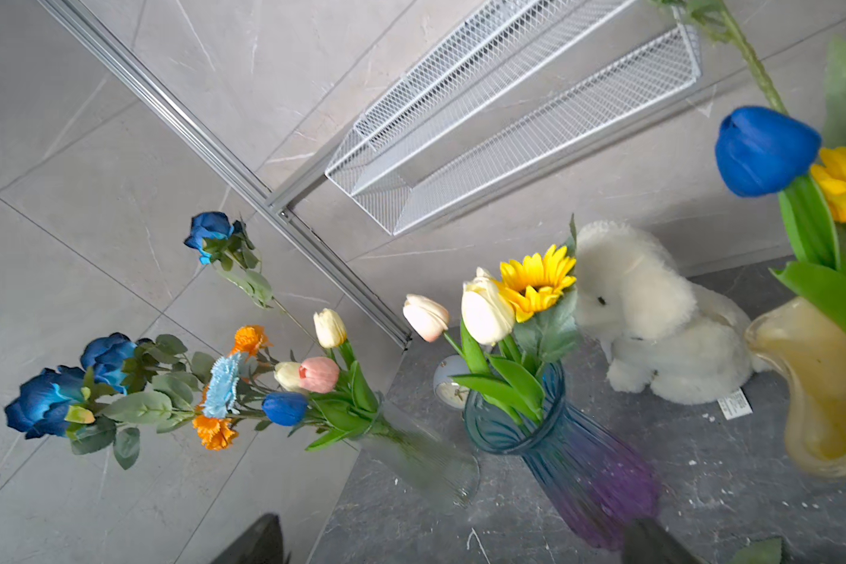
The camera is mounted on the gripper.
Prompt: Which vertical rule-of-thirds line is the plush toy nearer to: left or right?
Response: Right.

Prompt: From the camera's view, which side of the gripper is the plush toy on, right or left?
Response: Right.

